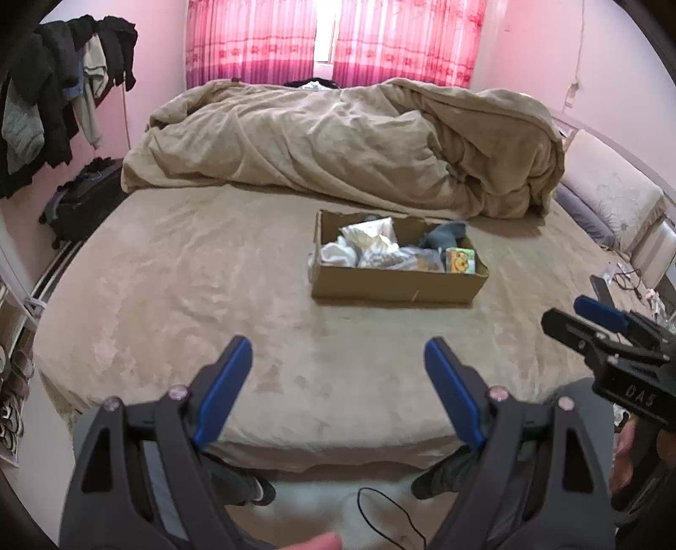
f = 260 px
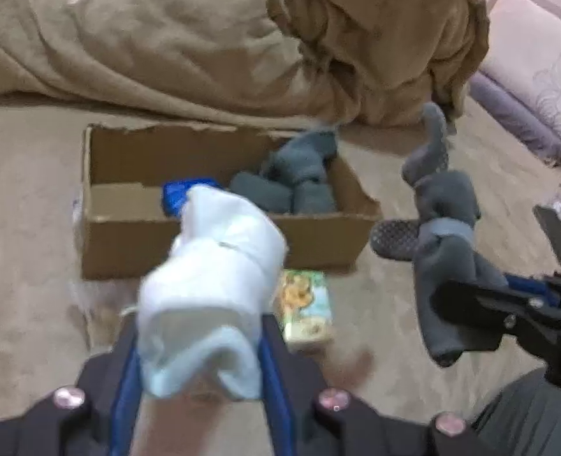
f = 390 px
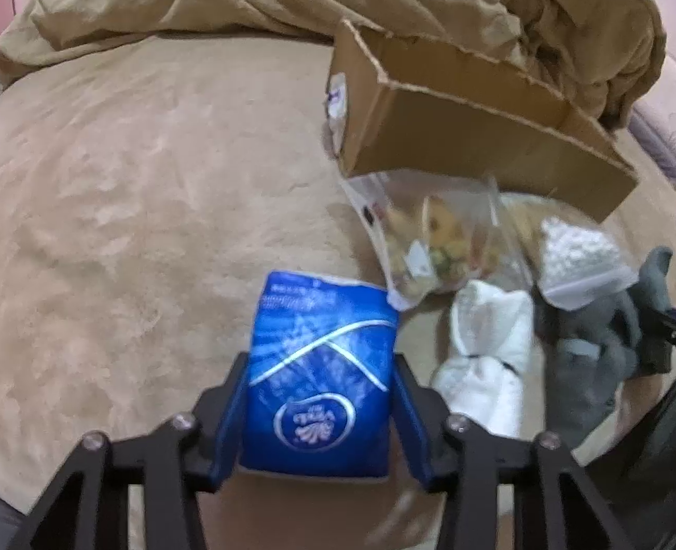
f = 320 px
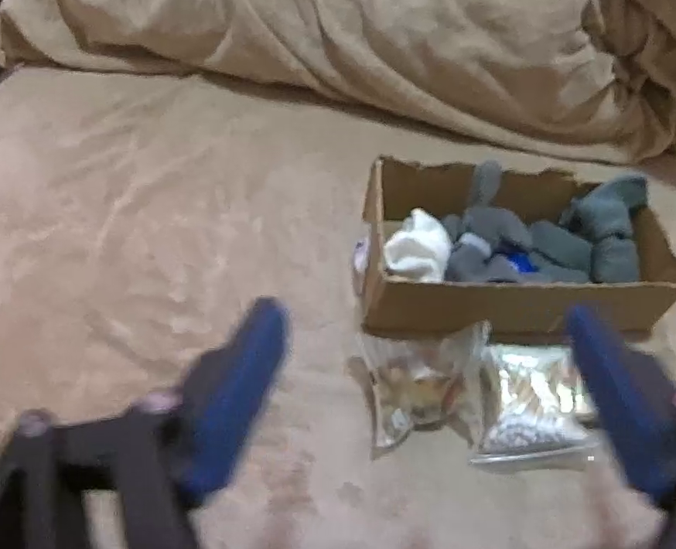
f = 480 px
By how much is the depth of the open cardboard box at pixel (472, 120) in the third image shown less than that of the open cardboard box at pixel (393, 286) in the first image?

21.3 centimetres.

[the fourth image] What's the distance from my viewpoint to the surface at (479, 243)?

34.5 centimetres.

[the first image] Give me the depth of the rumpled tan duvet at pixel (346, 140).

50.8 centimetres.

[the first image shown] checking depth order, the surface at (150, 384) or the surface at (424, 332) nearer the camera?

The surface at (150, 384).

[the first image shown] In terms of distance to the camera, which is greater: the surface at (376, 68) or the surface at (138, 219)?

The surface at (376, 68).

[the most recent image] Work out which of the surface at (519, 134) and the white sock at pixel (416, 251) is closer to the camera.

The white sock at pixel (416, 251).

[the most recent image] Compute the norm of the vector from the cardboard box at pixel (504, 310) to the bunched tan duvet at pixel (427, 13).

34.3 centimetres.

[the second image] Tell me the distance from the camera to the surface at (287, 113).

57.8 centimetres.

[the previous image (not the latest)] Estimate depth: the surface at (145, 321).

11.9 centimetres.

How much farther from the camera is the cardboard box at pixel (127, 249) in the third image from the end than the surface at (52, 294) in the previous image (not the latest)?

14.7 centimetres.

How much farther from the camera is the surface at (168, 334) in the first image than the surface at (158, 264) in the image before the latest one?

15.3 centimetres.

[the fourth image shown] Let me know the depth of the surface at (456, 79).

48.0 centimetres.

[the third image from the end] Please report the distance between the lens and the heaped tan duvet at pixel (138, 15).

42.7 centimetres.

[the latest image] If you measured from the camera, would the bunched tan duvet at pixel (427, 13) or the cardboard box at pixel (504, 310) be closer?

The cardboard box.

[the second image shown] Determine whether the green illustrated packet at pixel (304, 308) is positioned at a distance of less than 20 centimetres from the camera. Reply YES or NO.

NO.

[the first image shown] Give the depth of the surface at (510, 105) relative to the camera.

35.4 centimetres.

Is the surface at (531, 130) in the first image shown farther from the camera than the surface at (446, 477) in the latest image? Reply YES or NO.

YES.

